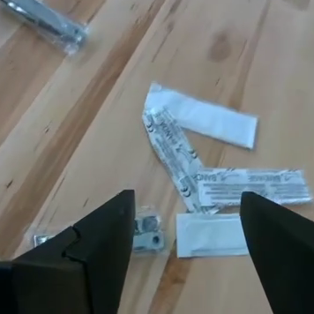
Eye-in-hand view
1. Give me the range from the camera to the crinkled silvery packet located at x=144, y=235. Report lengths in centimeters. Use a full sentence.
Looking through the camera, the crinkled silvery packet located at x=144, y=235 is about 18.4 cm away.
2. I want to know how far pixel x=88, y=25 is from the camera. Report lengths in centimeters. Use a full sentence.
The distance between the lens and pixel x=88, y=25 is 23.8 cm.
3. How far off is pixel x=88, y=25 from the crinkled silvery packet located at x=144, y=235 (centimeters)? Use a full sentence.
Going straight from the crinkled silvery packet located at x=144, y=235 to pixel x=88, y=25 covers 17.5 cm.
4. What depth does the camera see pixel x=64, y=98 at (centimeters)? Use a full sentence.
In camera coordinates, pixel x=64, y=98 has a depth of 21.2 cm.
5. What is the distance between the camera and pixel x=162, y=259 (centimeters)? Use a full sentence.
The depth of pixel x=162, y=259 is 18.5 cm.
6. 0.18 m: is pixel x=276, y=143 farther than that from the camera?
yes
